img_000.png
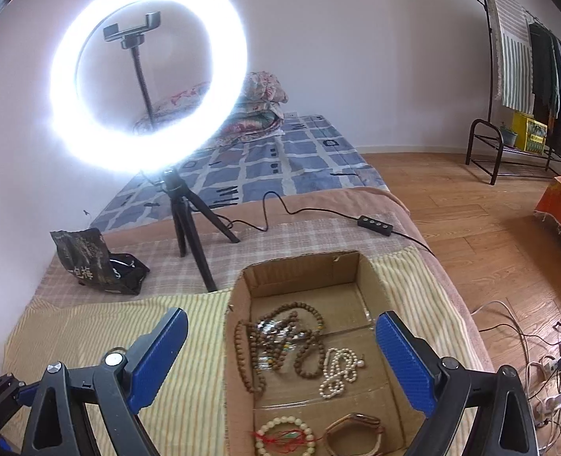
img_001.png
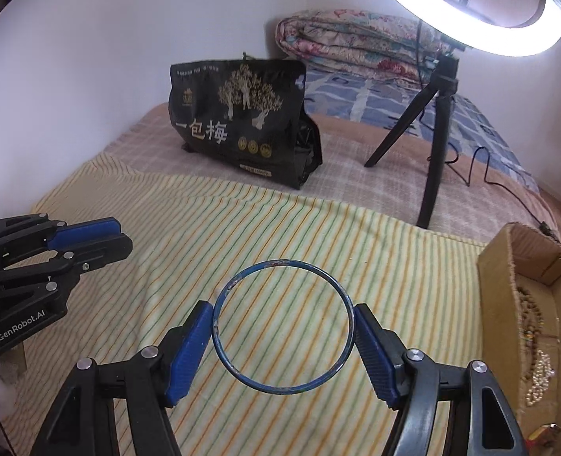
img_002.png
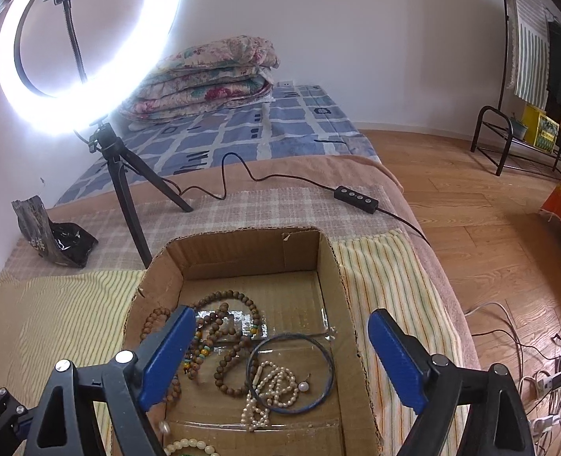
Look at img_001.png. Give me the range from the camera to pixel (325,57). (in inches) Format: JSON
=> {"value_in": 31.9}
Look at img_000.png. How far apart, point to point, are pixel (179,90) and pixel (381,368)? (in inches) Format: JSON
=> {"value_in": 63.5}
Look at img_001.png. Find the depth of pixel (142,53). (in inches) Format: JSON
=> {"value_in": 15.2}
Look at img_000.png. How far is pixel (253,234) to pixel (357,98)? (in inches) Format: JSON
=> {"value_in": 54.0}
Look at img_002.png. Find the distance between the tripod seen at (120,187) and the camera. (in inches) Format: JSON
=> {"value_in": 10.0}
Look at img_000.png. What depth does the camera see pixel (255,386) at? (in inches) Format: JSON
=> {"value_in": 9.0}
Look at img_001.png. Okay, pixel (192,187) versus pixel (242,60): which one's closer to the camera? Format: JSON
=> {"value": "pixel (242,60)"}
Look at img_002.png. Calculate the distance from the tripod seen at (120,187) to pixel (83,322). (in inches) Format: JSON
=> {"value_in": 7.4}
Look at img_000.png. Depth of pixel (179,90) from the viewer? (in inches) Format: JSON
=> {"value_in": 48.6}
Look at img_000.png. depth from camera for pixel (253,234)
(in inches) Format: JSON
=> {"value_in": 18.6}
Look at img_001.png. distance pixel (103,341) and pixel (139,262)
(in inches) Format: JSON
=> {"value_in": 3.5}
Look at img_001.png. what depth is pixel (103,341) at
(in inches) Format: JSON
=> {"value_in": 6.1}
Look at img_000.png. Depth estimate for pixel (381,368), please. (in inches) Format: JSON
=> {"value_in": 8.9}
